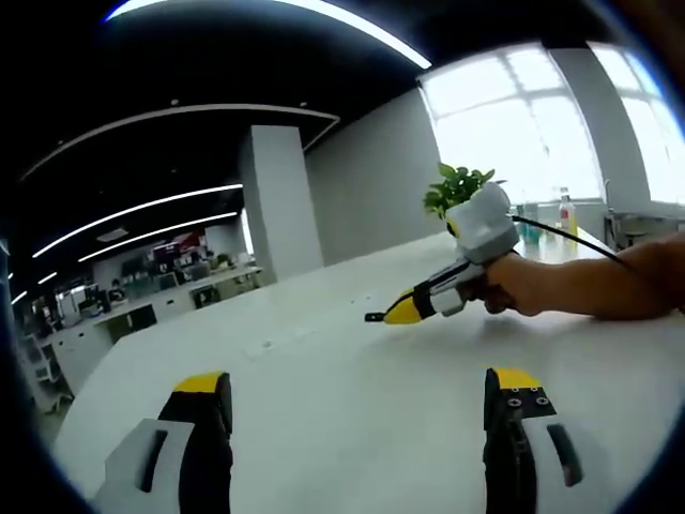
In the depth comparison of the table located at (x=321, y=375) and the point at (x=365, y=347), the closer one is the table located at (x=321, y=375).
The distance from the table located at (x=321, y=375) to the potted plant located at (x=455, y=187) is 87 cm.
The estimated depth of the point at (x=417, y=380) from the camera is 20 cm.
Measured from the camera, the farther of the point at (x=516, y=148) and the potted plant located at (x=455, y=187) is the point at (x=516, y=148).
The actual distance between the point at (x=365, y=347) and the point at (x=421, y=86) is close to 298 cm.
